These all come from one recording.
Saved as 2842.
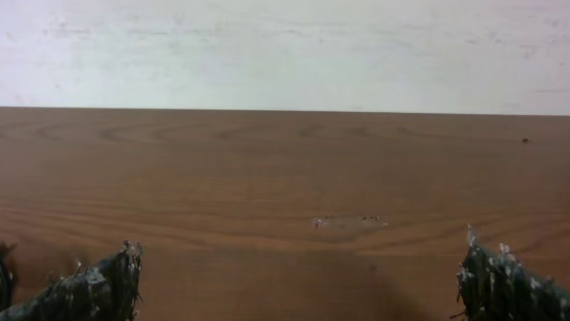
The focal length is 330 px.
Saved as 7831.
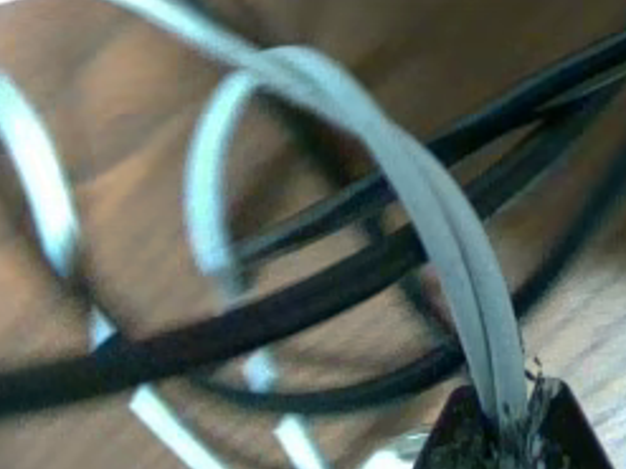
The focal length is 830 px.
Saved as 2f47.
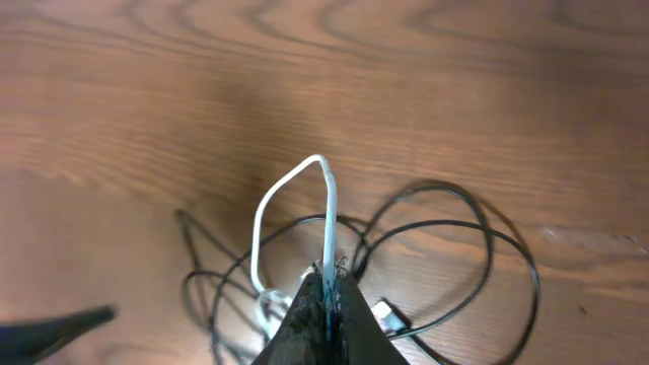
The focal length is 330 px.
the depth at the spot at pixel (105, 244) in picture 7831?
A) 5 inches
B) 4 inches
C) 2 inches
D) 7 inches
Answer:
D
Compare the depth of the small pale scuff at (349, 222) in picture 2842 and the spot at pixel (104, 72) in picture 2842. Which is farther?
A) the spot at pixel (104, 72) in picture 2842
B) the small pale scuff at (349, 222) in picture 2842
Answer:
A
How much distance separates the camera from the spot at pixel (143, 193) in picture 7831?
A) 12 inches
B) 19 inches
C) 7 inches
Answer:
C
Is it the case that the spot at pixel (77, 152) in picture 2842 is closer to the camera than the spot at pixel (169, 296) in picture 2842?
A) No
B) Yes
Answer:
A
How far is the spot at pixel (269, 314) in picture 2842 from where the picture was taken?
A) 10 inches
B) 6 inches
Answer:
A
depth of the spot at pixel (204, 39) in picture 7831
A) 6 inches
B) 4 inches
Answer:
A
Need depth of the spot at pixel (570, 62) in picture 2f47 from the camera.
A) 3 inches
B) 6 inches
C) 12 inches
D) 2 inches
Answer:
C
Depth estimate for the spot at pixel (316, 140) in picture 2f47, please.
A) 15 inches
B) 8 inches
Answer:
A
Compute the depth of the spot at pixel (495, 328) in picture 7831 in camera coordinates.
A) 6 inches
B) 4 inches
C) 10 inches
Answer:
B
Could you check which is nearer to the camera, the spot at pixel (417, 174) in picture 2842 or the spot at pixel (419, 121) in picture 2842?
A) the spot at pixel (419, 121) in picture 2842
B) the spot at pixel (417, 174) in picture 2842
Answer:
B
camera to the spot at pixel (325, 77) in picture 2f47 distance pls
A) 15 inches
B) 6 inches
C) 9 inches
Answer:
A
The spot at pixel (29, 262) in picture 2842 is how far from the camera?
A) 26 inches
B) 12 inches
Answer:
B
